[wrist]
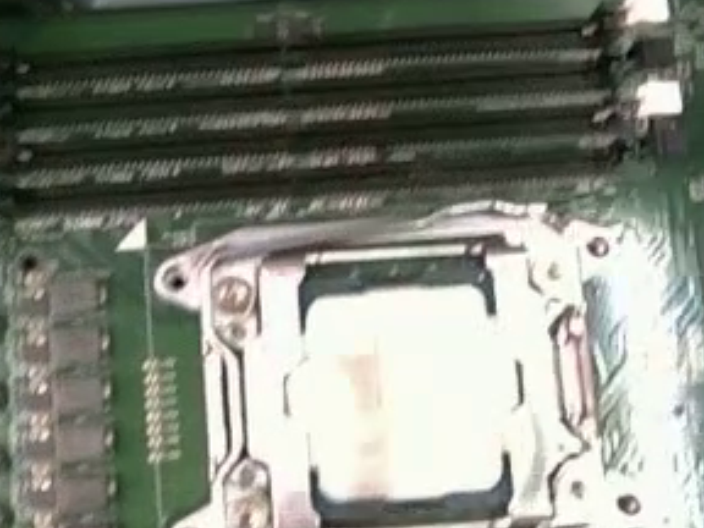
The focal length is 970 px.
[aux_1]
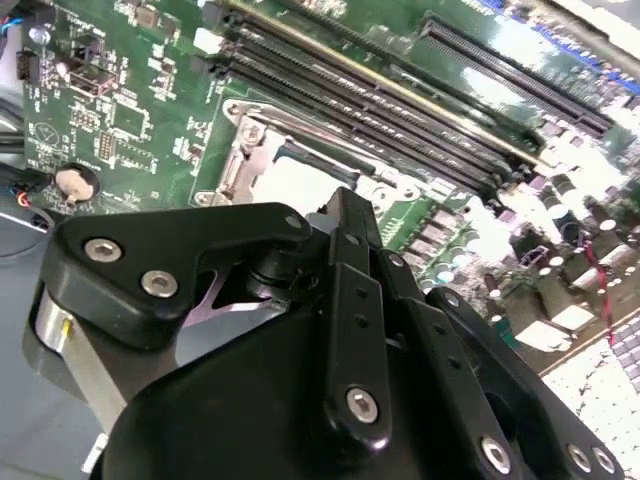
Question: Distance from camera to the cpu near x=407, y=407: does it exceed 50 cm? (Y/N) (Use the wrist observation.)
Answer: N

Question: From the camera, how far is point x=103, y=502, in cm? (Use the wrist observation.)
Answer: 20.3 cm

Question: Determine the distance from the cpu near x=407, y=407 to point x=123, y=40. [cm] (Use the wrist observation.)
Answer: 10.5 cm

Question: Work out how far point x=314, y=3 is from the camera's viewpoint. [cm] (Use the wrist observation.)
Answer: 22.5 cm

